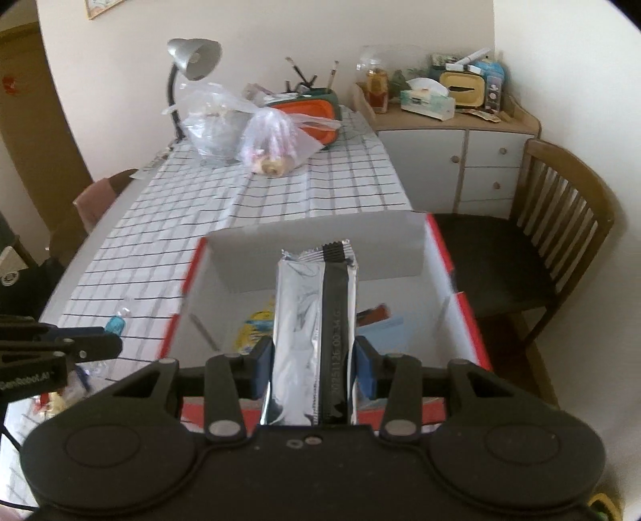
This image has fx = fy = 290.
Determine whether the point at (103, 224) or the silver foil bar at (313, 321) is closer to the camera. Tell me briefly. Going with the silver foil bar at (313, 321).
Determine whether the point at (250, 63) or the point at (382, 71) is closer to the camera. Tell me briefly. Going with the point at (382, 71).
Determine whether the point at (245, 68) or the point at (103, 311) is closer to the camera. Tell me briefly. Going with the point at (103, 311).
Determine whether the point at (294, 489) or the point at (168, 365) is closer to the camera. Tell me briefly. Going with the point at (294, 489).
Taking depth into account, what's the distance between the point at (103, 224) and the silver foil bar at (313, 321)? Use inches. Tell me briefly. 30.8 inches
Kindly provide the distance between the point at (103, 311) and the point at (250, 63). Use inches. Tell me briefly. Approximately 36.9 inches.
